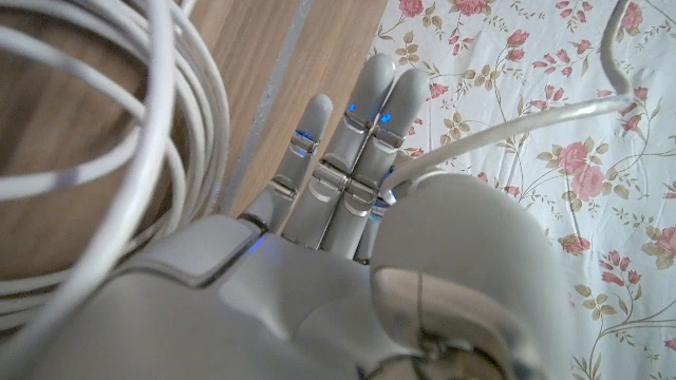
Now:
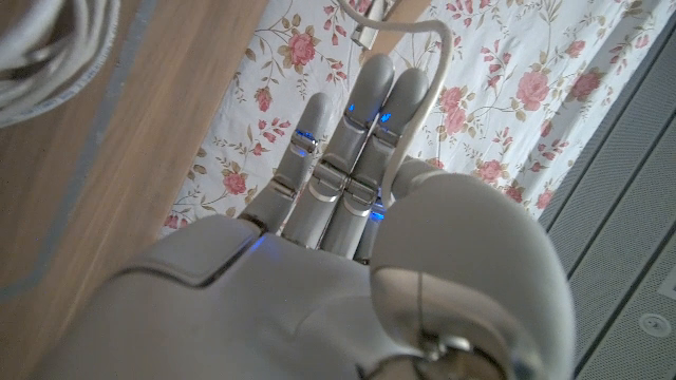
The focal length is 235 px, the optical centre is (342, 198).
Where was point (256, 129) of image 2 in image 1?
hidden
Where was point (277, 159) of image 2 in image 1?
hidden
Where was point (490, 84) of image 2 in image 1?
[628, 128]
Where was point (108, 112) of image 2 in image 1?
hidden
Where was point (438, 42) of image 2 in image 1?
[535, 101]
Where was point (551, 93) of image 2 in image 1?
out of view
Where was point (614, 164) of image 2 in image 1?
out of view
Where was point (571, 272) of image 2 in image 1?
out of view
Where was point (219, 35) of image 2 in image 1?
hidden
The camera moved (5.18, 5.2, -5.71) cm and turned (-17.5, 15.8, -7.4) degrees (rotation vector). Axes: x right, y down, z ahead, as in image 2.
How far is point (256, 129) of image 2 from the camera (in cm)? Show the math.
Same point in image 1: hidden, so can't triangulate
Depth by eye: about 51.2 cm
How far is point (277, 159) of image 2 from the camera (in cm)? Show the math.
Same point in image 1: hidden, so can't triangulate
Depth by eye: about 53.3 cm
